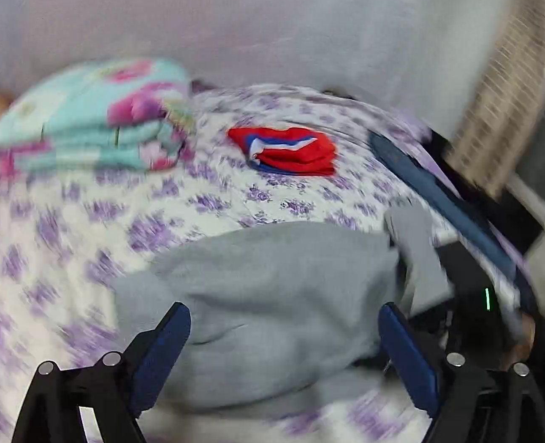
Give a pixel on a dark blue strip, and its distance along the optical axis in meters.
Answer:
(434,190), 0.727 meters

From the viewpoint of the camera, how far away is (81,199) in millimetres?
293

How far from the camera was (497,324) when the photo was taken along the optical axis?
0.436ft

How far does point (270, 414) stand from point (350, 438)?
79mm

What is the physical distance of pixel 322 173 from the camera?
1.900ft

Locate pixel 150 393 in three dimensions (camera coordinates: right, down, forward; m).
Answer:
(-0.043, 0.058, 0.068)

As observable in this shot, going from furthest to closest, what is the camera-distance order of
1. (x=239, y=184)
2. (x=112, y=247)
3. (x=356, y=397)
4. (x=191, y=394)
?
(x=239, y=184) > (x=112, y=247) > (x=356, y=397) > (x=191, y=394)

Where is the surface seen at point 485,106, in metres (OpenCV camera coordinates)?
(0.799, -0.459, 0.667)

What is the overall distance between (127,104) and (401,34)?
3.355 ft

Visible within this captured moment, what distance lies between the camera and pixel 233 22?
60.2 centimetres

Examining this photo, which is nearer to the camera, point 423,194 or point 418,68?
point 423,194

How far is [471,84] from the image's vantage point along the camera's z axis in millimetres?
786

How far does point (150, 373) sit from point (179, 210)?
0.938 feet

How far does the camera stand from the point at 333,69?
2.556 ft

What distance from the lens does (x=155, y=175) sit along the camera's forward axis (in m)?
0.384

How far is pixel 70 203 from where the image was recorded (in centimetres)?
28.1

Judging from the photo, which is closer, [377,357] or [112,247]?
[377,357]

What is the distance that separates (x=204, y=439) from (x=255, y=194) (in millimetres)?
367
